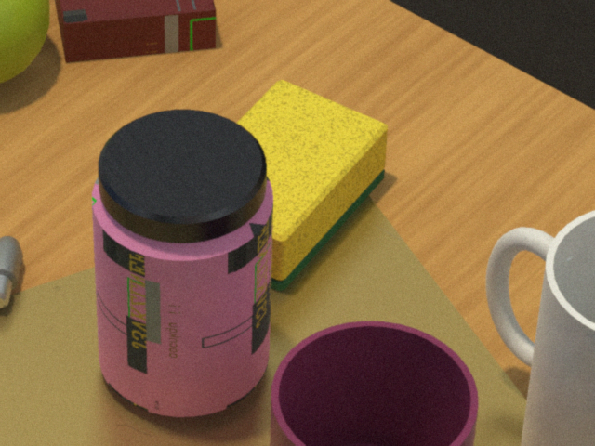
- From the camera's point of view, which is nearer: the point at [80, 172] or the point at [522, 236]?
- The point at [522, 236]
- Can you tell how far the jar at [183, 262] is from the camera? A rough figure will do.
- Approximately 39 in
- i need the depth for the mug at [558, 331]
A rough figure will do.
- Approximately 39 in
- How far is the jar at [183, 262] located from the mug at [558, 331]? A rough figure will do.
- Approximately 6 in
